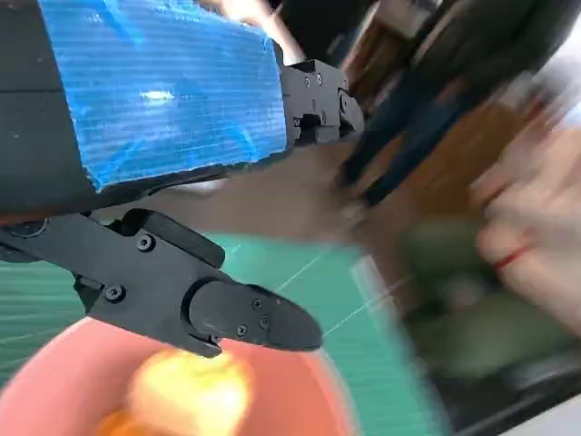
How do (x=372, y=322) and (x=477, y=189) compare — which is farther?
(x=477, y=189)

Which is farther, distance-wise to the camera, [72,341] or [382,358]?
[382,358]

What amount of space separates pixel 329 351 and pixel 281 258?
138 mm

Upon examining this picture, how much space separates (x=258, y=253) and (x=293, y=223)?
1.314 m

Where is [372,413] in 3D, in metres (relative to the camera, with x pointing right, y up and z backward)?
(0.084, -0.194, -0.356)

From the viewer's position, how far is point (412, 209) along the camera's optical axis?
2.268 metres

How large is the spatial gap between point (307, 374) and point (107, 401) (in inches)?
5.44

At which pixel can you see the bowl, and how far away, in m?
(55, 391), 0.197 m

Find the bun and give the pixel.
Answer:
(186, 394)

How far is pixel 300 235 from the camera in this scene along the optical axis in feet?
5.687

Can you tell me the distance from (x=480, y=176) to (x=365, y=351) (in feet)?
5.832

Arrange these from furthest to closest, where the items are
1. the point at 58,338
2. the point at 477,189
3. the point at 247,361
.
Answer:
the point at 477,189, the point at 247,361, the point at 58,338

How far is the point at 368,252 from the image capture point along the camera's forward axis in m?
1.852

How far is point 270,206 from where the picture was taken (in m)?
1.813

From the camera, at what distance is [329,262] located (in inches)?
20.32

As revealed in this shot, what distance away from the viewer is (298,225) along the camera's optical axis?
178.1cm

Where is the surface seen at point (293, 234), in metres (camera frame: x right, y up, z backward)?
(0.021, -0.069, -1.716)

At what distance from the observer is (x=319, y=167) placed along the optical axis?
237.6 cm

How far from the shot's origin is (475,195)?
1898mm
